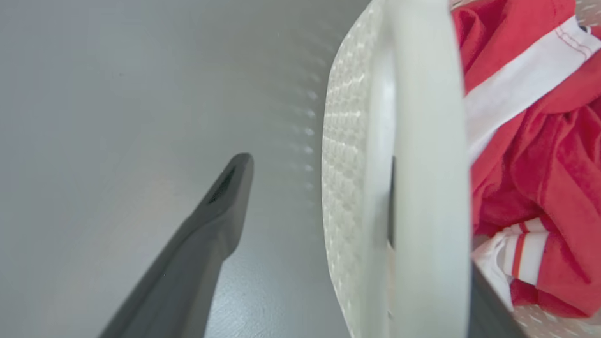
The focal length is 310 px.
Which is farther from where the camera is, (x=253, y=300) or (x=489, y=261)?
(x=253, y=300)

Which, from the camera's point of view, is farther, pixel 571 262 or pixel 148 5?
pixel 148 5

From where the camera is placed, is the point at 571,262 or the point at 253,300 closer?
the point at 571,262

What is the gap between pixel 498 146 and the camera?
0.485 ft

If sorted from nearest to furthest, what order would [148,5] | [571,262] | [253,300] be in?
[571,262] < [148,5] < [253,300]

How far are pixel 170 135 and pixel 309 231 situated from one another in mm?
112

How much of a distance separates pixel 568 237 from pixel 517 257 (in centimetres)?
3.1

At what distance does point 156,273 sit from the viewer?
0.07 m

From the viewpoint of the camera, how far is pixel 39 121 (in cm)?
17.8

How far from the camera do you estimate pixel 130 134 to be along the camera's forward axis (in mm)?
190

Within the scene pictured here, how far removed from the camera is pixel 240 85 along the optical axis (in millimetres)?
197

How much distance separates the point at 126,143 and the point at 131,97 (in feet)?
0.09

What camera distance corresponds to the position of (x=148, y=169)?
0.642 ft

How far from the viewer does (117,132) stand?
7.41 inches

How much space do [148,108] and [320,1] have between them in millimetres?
128

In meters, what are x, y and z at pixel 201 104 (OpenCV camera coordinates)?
(-0.062, -0.040, 0.194)

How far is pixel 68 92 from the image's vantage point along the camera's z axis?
17.9 cm

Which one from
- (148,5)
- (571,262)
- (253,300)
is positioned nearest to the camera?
(571,262)

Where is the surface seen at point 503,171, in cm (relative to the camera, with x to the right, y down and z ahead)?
(10.7, 0.2, 16.2)

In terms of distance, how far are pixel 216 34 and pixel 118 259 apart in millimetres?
156

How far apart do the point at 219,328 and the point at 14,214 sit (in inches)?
5.77

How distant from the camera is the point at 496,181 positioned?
155 millimetres

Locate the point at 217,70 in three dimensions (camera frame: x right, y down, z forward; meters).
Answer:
(-0.052, -0.062, 0.192)
